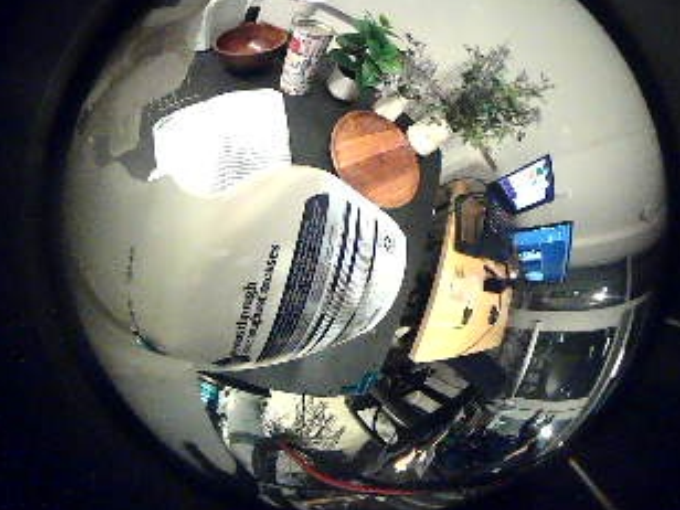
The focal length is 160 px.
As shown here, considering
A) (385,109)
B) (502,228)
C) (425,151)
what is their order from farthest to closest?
(502,228) → (425,151) → (385,109)

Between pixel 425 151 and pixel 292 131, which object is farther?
pixel 425 151

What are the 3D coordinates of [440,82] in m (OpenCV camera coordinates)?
(0.272, -0.471, 0.240)

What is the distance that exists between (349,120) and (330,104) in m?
0.097

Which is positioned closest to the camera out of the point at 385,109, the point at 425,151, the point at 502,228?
the point at 385,109

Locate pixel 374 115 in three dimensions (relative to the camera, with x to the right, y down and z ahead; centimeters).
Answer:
(8.0, -36.0, 32.7)

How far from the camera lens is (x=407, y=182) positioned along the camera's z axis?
375 millimetres

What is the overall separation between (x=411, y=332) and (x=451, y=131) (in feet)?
4.672

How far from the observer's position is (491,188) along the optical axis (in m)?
0.392

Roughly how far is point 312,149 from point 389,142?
206 mm

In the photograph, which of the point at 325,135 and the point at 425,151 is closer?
the point at 325,135

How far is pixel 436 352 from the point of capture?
1.697ft

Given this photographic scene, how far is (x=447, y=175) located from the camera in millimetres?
648

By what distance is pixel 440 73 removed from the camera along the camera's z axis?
0.222 meters

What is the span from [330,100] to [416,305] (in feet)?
4.449

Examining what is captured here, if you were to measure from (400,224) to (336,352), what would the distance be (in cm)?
35.0

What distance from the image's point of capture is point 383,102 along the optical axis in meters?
0.303

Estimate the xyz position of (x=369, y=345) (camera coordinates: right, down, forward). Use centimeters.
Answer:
(6.6, 22.6, 39.0)

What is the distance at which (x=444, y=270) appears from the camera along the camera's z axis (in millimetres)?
520

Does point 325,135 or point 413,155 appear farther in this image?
point 413,155

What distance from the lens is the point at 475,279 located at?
48.1cm

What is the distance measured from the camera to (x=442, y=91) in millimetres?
256

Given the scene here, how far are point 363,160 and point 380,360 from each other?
0.506 m
